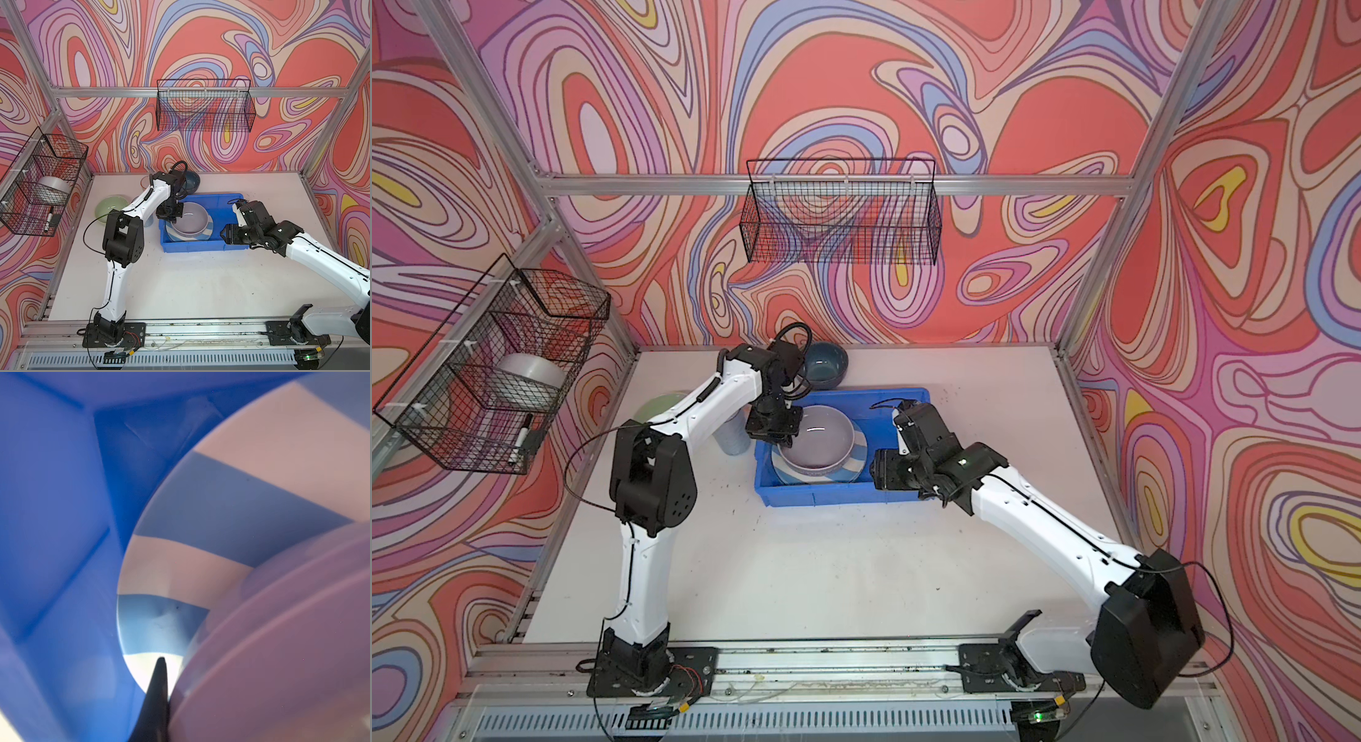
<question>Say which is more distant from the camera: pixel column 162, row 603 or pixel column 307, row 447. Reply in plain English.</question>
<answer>pixel column 162, row 603</answer>
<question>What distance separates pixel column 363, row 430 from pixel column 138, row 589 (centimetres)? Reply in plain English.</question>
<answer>Straight line: 11 centimetres.</answer>
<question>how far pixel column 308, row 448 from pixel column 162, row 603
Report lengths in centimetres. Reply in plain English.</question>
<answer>About 9 centimetres.</answer>
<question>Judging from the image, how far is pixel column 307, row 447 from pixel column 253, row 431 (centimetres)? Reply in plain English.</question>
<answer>Around 2 centimetres.</answer>
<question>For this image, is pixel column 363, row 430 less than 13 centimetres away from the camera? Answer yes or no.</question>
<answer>yes</answer>
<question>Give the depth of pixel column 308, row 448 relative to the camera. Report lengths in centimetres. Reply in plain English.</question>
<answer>Around 8 centimetres.</answer>
